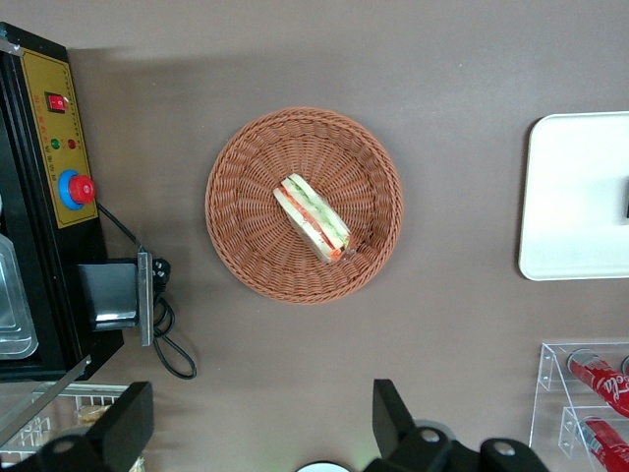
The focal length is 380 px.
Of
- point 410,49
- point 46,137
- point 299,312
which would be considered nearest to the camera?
point 46,137

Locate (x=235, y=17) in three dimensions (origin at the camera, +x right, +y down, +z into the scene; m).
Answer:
(-0.119, -0.326, 0.552)

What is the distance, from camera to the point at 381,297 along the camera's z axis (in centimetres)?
65.0

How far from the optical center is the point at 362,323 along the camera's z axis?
66.2 centimetres

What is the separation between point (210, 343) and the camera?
26.65 inches

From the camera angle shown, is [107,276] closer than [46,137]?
No

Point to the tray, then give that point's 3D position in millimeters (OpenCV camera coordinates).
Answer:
[575,198], at (411, -68, 603)

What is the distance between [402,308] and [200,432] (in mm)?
450

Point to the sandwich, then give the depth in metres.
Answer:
(312, 218), 0.527 metres

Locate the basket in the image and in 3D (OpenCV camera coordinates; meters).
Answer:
[246,198], at (-0.112, -0.068, 0.603)

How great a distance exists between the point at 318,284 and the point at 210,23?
1.388 feet

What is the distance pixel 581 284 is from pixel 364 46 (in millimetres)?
526

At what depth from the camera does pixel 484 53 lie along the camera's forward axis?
21.95 inches

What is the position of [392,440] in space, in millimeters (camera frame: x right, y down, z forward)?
(23, 62, 118)

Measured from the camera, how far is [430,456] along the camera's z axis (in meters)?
0.095

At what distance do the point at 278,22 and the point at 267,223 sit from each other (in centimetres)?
29.8

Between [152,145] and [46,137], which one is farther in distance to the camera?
[152,145]

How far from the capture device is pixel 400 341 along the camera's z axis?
66.9 centimetres

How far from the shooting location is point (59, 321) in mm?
504

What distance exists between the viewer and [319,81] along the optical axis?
0.571m
